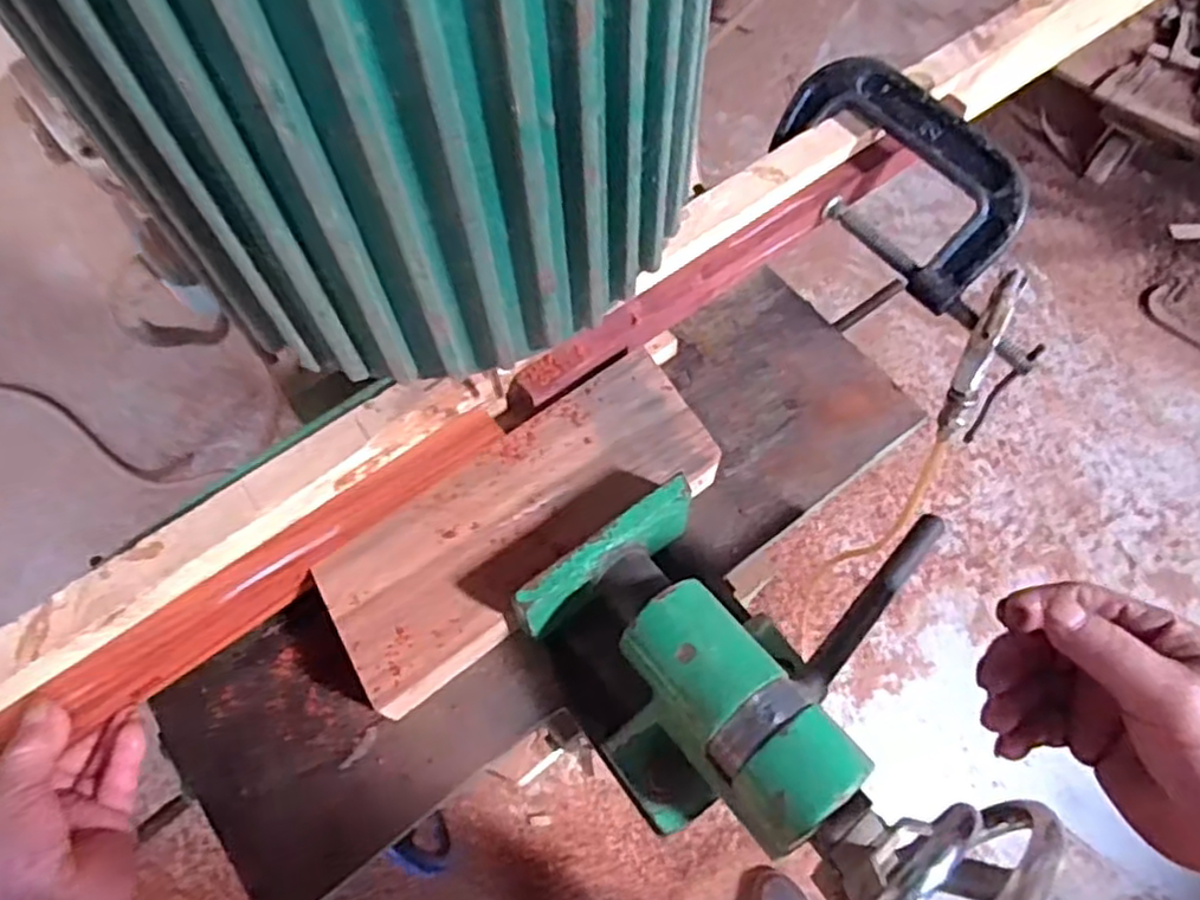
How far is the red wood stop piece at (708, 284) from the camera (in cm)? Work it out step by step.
Endpoints: (516, 401), (904, 148)
True span ~ 33.3 cm
Span in the image = sqrt((904 - 516)**2 + (401 - 148)**2) = 463 px
Focal length ~ 790 px
Distance from the camera = focal length * true span / span in the image = 790 * 33.3 / 463 = 56.8 cm
